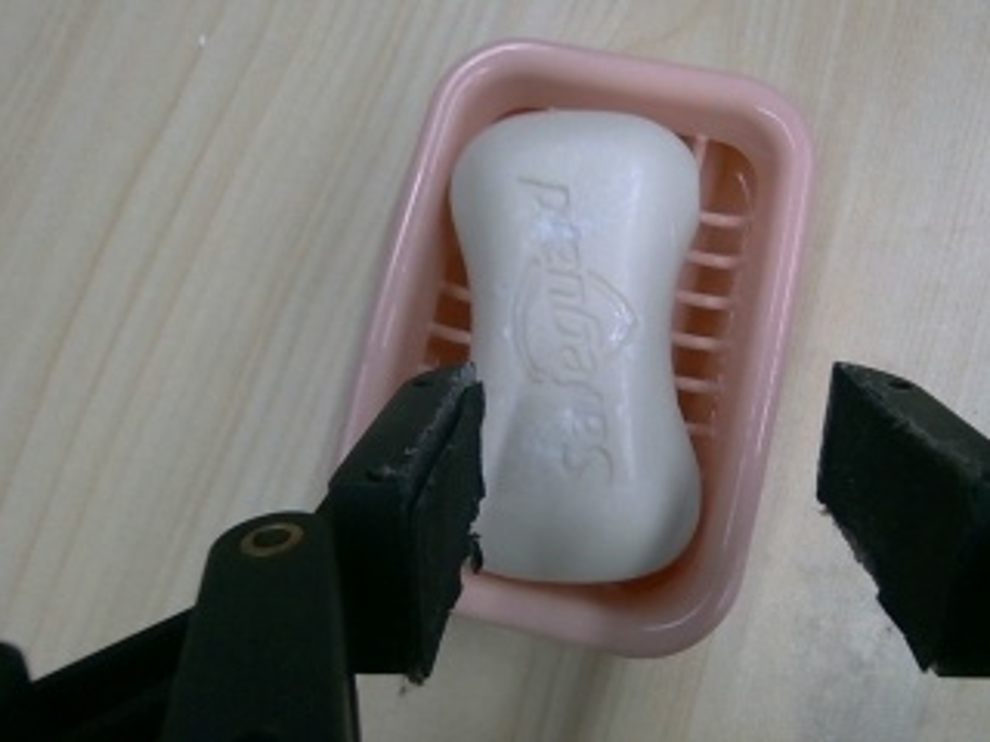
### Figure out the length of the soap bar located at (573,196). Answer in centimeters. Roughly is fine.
around 9 cm

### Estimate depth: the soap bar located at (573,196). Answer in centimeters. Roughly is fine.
around 12 cm

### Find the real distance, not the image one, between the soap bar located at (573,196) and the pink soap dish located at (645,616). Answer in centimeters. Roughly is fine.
around 8 cm

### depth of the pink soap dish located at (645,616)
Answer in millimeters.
around 130 mm

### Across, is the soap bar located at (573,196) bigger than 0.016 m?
yes

